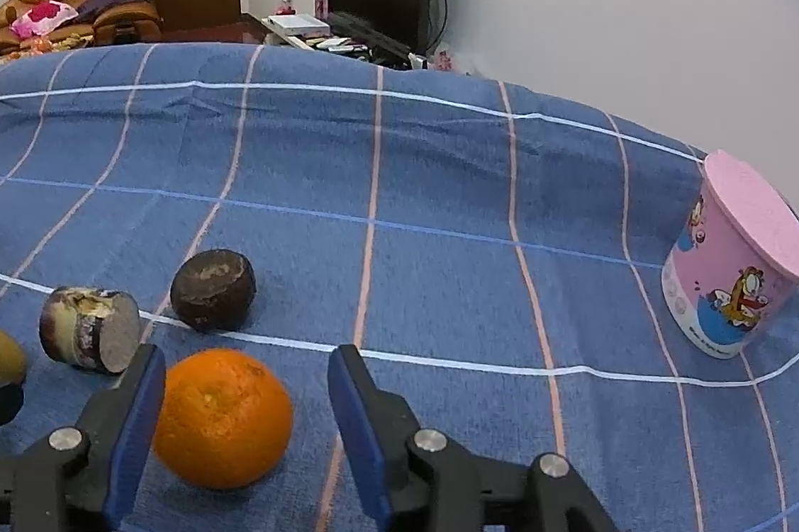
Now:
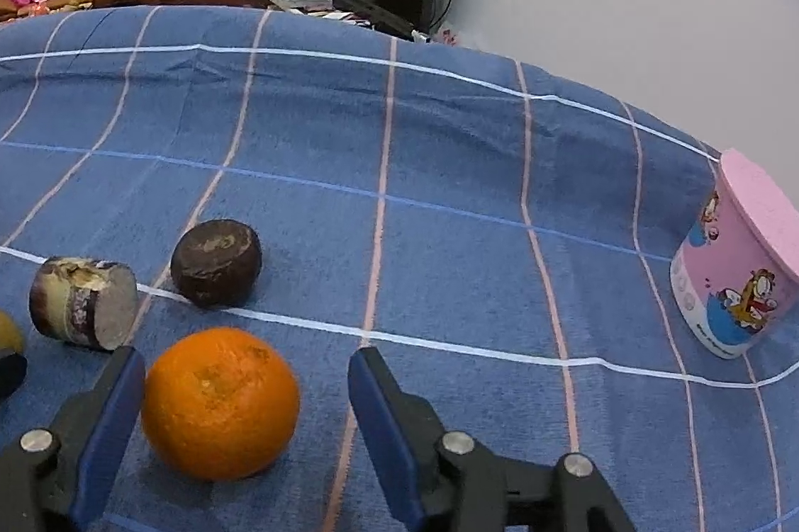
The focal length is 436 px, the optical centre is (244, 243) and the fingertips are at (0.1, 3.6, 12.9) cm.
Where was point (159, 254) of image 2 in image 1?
[161, 283]
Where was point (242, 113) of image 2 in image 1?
[237, 147]
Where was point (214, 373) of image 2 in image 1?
[216, 389]
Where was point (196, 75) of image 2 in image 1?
[192, 111]
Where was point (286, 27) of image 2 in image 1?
[276, 62]
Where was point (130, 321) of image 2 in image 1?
[134, 346]
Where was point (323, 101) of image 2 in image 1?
[314, 132]
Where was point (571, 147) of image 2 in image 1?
[556, 163]
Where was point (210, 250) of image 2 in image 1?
[206, 278]
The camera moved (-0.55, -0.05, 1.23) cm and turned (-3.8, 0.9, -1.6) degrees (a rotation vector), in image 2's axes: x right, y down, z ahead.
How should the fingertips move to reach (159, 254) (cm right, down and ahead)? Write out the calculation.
Same point in image 1: (161, 283)
Lens distortion: small
Corrected for the turn = (161, 283) rotated by (3.8, -0.9, 1.6) degrees = (154, 252)
Parallax in x = 154 - 159 = -5 px, too small to triangulate
Depth by eye ≈ 19.6 cm
Right of the camera = (x - centre x) * depth / focal length = (159 - 244) * 19.6 / 436 = -3.8 cm
Down from the camera = (y - centre y) * depth / focal length = (254 - 243) * 19.6 / 436 = 0.5 cm
From the fingertips = (right, down, depth) - fingertips = (-3.8, 0.5, 19.6) - (0.1, 3.6, 12.9) = (-3.9, -3.1, 6.7) cm
Between the fingers? no
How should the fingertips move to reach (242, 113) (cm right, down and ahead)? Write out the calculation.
Same point in image 1: (237, 147)
Lens distortion: small
Corrected for the turn = (237, 147) rotated by (3.8, -0.9, 1.6) degrees = (233, 116)
Parallax in x = 233 - 242 = -9 px, too small to triangulate
Depth by eye ≈ 26.2 cm
Right of the camera ≈ -0.1 cm
Down from the camera ≈ -8.0 cm
From the fingertips = (right, down, depth) - fingertips = (-0.1, -8.0, 26.2) - (0.1, 3.6, 12.9) = (-0.2, -11.6, 13.3) cm
Between the fingers? no
